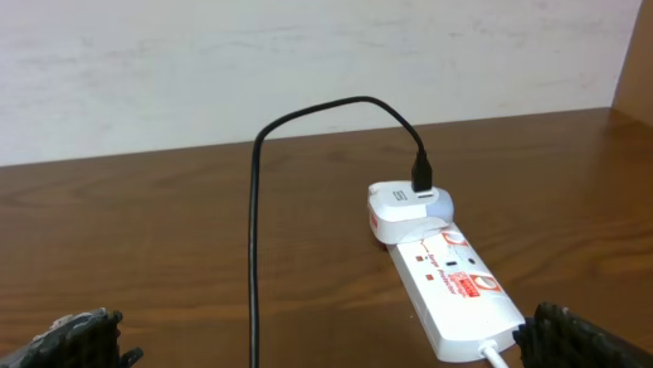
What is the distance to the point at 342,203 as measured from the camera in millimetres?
445

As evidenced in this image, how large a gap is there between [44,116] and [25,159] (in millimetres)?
77

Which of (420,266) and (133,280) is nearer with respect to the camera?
(420,266)

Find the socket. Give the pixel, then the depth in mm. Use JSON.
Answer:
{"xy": [449, 289], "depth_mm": 301}

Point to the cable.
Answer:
(252,275)

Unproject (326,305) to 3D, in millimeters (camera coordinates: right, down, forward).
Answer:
(0, 96, 321)

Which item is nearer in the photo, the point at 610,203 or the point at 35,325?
the point at 35,325

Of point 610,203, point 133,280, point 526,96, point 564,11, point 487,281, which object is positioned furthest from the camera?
point 526,96

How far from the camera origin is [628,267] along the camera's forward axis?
353 millimetres

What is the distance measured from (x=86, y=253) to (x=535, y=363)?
417 millimetres

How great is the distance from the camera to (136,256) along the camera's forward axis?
38.4cm

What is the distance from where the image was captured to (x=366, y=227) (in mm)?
407

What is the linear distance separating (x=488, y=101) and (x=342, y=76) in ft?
0.782

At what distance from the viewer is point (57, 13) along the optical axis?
19.69 inches

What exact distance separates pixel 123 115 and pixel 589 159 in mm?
628

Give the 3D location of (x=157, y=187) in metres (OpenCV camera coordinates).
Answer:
(-0.210, 0.004, 0.502)

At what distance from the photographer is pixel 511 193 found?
46.3 cm

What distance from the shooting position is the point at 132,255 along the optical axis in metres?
0.386

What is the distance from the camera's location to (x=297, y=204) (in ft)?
1.469
